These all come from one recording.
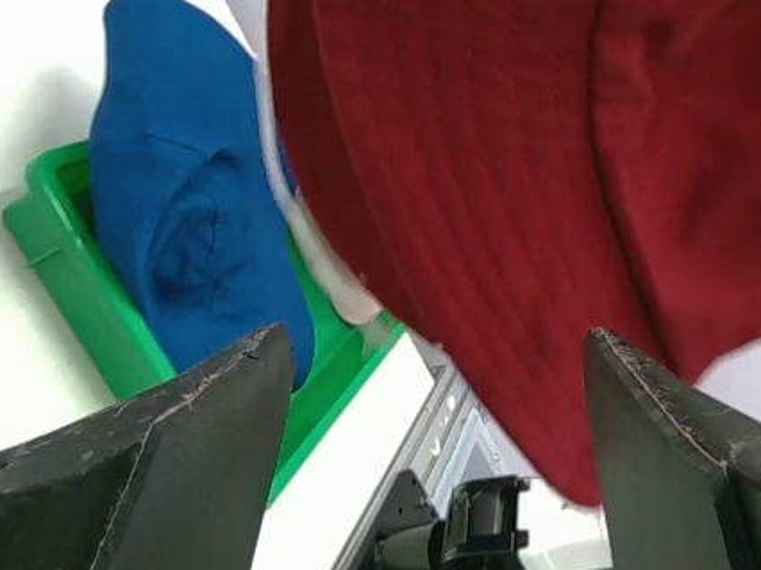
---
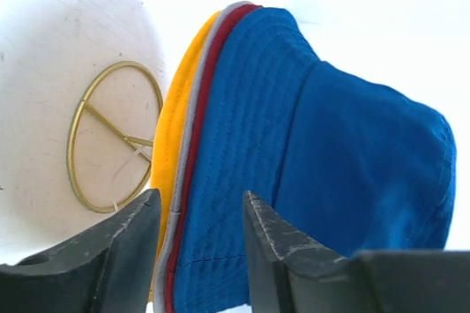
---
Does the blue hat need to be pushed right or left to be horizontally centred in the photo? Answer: left
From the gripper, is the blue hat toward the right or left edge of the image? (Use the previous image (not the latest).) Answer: left
